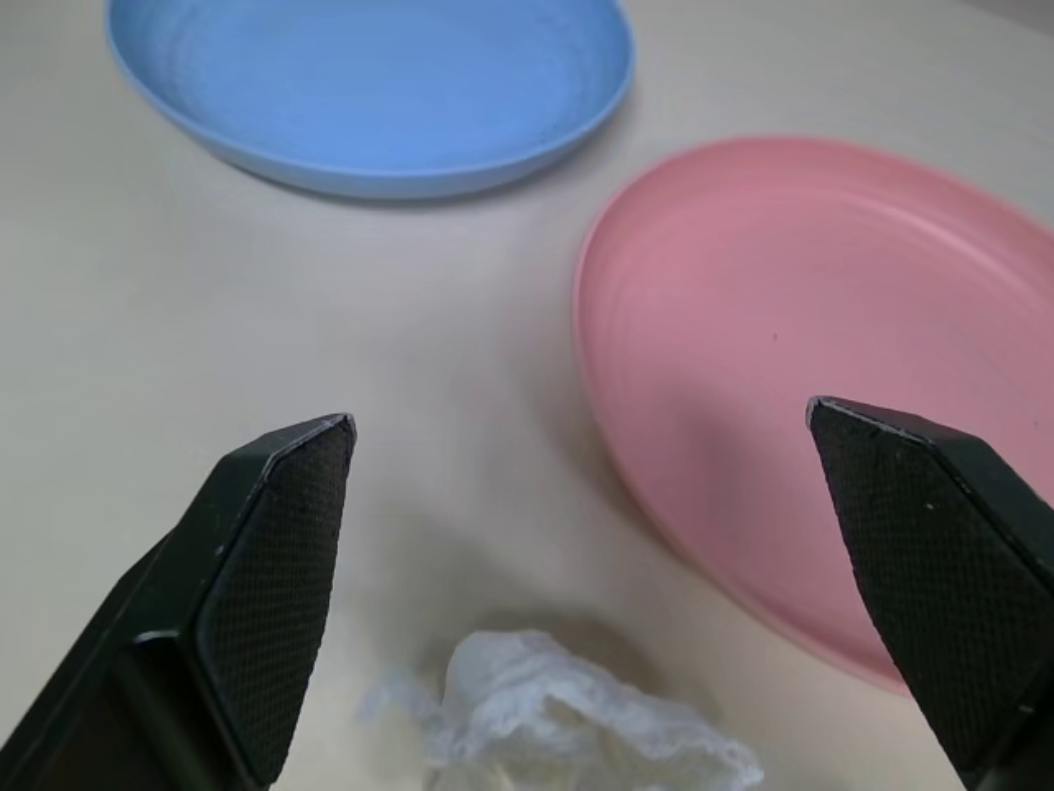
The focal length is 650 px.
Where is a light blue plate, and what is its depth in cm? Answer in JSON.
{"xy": [341, 98], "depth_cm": 25.0}
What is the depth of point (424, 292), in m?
0.201
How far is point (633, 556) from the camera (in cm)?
16.3
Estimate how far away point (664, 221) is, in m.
0.218
